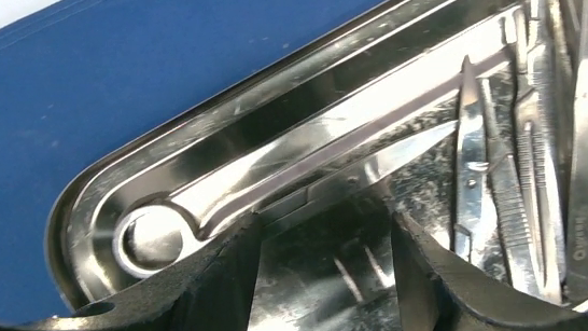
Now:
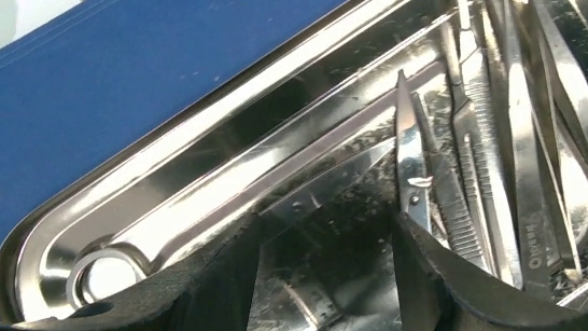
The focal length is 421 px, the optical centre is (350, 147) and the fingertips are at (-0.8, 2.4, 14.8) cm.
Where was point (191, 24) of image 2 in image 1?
out of view
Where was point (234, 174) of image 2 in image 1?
[293, 143]
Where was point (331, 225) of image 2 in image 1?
[384, 202]
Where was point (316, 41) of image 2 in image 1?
[387, 18]
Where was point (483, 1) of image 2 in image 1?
out of view
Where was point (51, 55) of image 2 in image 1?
[120, 8]
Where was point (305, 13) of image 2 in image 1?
out of view
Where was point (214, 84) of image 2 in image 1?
[283, 52]
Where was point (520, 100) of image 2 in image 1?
[587, 94]
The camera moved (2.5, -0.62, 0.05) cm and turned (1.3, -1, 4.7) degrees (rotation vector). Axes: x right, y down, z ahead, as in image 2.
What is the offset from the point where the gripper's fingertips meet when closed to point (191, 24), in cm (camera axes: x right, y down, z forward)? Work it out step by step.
Same point in image 1: out of view, so can't triangulate
Depth: about 15.1 cm
Right of the camera = (x - centre x) * depth / focal length = (191 - 350) * 15.1 / 421 = -5.7 cm
Down from the camera = (y - centre y) * depth / focal length = (24 - 147) * 15.1 / 421 = -4.4 cm
Offset = (right, down, depth) - fingertips = (-5.7, -4.4, 15.1) - (-0.8, 2.4, 14.8) = (-4.9, -6.8, 0.3) cm
Between the fingers? no
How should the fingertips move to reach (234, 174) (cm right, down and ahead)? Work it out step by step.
Same point in image 1: (293, 143)
Lens distortion: small
With the camera's turn undone = (293, 143) rotated by (-1.3, 1, -4.7) degrees = (301, 157)
Disparity in x = 301 - 234 = 67 px
Pixels from centre = 301 - 350 = -49 px
Depth = (focal length * move right - pixels from centre * move ahead) / disparity = (421 * 2.5 - (-49) * 0.05) / 67 = (1052.5 - (-2.45)) / 67 = 1054.95 / 67 = 15.7 cm
Right of the camera = (x - centre x) * depth / focal length = (234 - 350) * 15.7 / 421 = -4.3 cm
Down from the camera = (y - centre y) * depth / focal length = (174 - 147) * 15.7 / 421 = 1.0 cm
Offset = (right, down, depth) - fingertips = (-4.3, 1.0, 15.7) - (-0.8, 2.4, 14.8) = (-3.5, -1.4, 0.9) cm
Between the fingers? no
